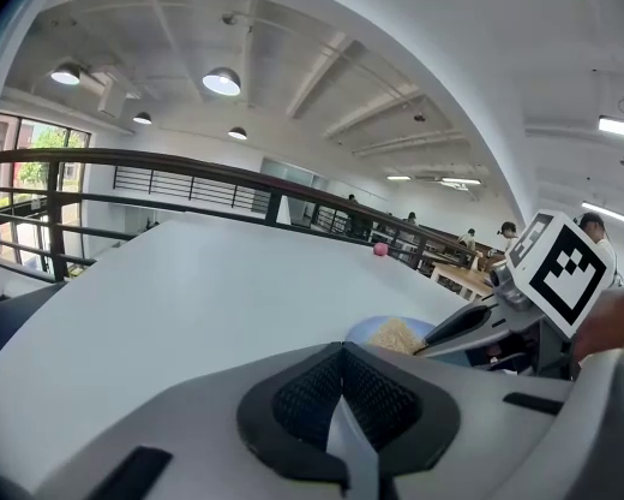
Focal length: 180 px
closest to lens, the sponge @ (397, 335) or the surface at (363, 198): sponge @ (397, 335)
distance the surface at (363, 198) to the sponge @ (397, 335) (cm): 686.9
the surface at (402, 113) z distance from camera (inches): 127.5
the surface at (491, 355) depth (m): 0.097
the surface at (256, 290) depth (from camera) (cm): 30.8
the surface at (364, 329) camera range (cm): 20.7
